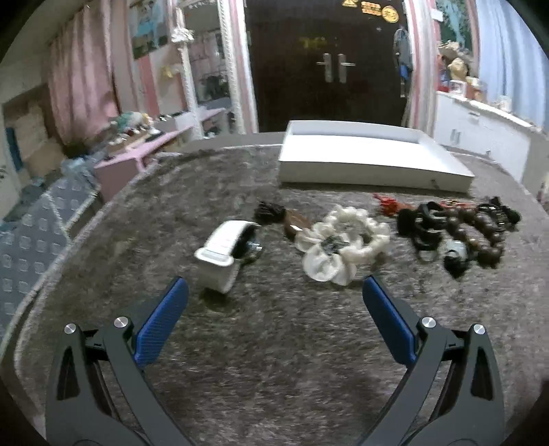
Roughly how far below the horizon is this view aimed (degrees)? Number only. 40
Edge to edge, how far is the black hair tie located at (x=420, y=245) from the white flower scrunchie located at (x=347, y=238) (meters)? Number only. 0.045
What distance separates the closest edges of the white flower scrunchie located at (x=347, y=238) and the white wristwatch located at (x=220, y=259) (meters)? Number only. 0.039
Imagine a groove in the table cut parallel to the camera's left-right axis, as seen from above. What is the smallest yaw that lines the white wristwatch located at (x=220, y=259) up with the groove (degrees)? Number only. 65
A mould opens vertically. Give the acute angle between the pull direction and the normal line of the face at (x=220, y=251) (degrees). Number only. 11
